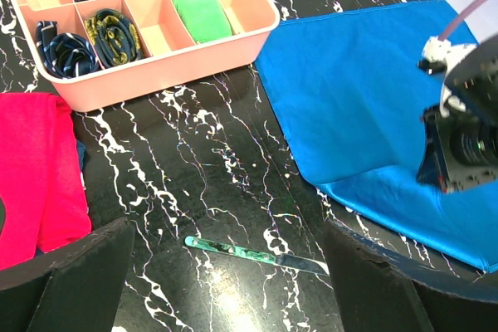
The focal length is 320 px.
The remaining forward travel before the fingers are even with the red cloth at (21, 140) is nineteen centimetres.
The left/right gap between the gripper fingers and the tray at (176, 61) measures seven centimetres to the left.
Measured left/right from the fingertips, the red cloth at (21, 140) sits twenty-four centimetres to the left.
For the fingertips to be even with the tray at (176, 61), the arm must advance twenty-nine centimetres.
